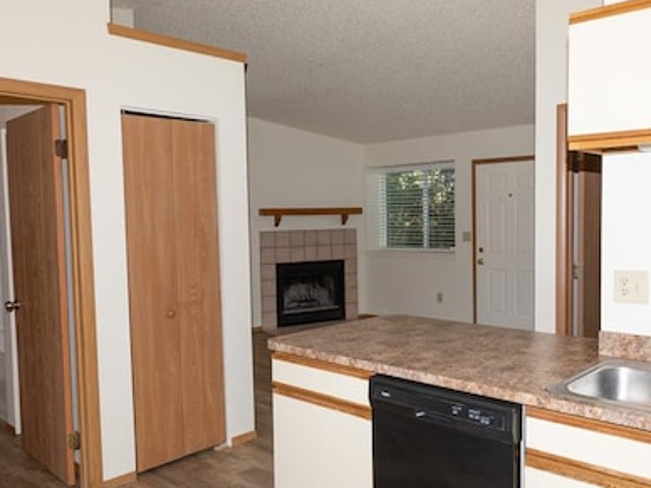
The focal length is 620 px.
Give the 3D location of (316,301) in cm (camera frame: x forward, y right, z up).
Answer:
(821, -11, -75)

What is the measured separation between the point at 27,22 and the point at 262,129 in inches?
187

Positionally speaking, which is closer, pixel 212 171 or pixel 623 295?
pixel 623 295

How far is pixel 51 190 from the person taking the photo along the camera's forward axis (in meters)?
3.39

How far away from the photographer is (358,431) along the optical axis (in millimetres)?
2379

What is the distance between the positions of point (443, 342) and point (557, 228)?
144 cm

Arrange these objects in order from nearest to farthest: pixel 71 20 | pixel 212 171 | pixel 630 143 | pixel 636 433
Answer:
pixel 636 433
pixel 630 143
pixel 71 20
pixel 212 171

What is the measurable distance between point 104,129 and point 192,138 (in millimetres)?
523

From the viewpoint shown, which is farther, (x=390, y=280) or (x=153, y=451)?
(x=390, y=280)

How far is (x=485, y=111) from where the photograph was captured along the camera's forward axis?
247 inches

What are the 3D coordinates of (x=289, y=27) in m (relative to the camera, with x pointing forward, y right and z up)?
(4.72, -0.26, 1.62)

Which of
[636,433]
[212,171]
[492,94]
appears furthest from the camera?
[492,94]

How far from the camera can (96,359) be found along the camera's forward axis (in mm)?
3331

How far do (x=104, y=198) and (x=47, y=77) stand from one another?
24.9 inches

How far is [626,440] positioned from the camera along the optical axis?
5.44ft

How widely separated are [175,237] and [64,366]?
0.89 metres

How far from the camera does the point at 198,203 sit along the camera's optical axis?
3752 mm

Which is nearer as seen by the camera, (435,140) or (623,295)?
(623,295)

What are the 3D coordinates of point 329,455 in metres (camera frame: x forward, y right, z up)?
(2.51, 0.02, -0.85)

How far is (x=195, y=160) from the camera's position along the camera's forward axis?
3.74 meters

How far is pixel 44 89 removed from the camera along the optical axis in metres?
3.11

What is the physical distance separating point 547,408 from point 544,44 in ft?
8.11

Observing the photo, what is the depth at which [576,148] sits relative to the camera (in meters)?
2.08
